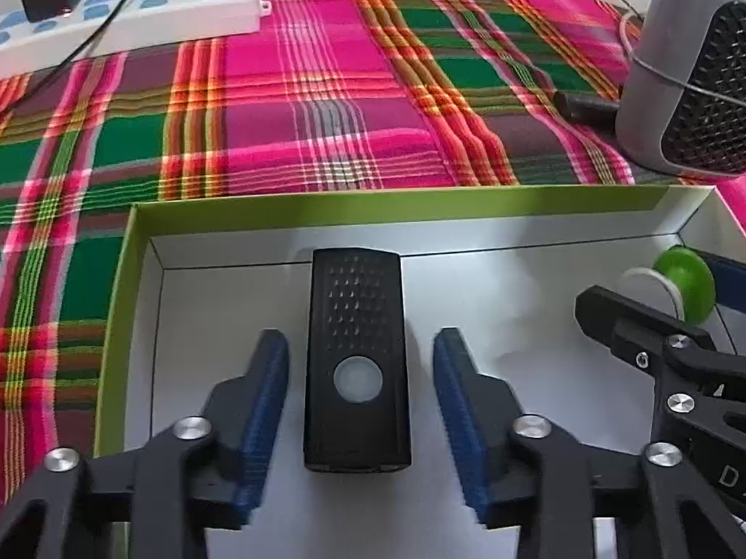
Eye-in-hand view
Which half of the frame is the better place to drop a tool that must not touch the power strip, right or left?
Right.

Moving straight at a fixed speed, which of the power strip or the black remote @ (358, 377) would take the camera fewer seconds to touch?
The black remote.

If the camera faces along -z, as in OpenGL, which would have the larger z coordinate, the power strip or the black remote?
The black remote.

If you index the photo as a matrix with rows counted from the top, does the black remote sit in an earlier row than the power strip?
No.

Suppose the picture is spun 180°: on which side of the black remote does the power strip land, left or right?
Right.

